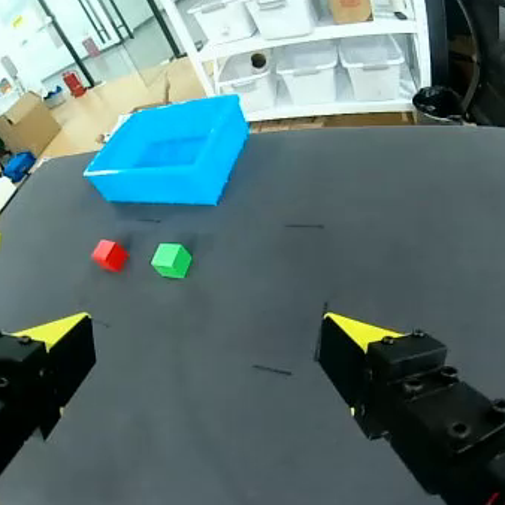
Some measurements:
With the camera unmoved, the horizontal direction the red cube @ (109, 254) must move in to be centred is right.
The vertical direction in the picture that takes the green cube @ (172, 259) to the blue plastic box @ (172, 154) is up.
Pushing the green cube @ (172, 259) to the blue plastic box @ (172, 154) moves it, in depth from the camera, farther
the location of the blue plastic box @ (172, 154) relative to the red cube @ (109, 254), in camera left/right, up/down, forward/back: 0.061 meters right, 0.155 meters up and 0.148 meters forward
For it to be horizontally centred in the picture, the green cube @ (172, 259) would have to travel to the right.
